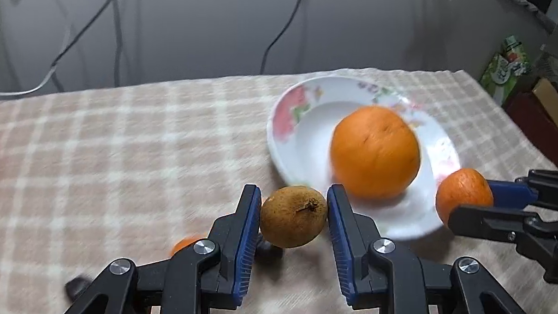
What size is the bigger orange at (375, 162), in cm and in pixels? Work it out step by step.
True size ≈ 6.9 cm
Opposite edges: (375, 105), (375, 198)
Apparent size = 198 - 105 = 93 px
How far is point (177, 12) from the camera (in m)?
0.376
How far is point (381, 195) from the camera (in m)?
0.192
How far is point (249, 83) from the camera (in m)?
0.306
